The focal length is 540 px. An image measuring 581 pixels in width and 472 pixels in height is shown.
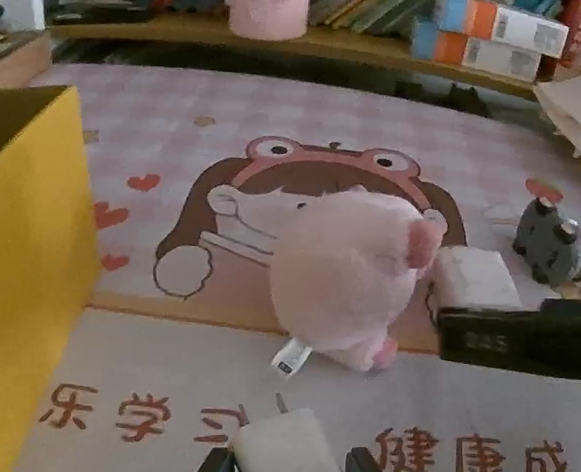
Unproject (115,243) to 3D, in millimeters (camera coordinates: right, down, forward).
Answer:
(-110, 3, 332)

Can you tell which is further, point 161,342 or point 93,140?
point 93,140

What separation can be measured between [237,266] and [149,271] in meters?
0.05

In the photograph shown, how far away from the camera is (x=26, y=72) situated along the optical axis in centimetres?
54.3

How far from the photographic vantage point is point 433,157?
465 millimetres

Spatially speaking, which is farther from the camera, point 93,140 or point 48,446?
point 93,140

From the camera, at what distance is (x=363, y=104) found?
0.54 meters

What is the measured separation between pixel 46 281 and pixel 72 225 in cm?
3.6

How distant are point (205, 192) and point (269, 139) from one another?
0.321 feet

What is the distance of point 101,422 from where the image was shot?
22.9 centimetres

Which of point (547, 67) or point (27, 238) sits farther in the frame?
point (547, 67)

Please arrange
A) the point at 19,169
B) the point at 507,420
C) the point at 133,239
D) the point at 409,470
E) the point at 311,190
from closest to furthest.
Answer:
the point at 19,169, the point at 409,470, the point at 507,420, the point at 133,239, the point at 311,190

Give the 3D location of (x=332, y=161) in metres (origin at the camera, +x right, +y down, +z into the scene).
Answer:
(0.034, -0.061, 0.437)

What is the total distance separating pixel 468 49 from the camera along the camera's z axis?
558mm

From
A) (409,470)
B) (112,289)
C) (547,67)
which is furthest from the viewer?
(547,67)

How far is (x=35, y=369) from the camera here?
228 mm

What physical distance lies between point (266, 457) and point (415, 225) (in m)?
0.14

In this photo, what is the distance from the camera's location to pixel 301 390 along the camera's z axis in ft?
0.84

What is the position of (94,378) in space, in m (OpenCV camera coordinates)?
(-0.097, 0.068, 0.249)

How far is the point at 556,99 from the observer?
500mm

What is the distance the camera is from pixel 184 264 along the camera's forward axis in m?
0.32

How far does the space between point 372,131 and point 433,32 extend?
0.17 meters
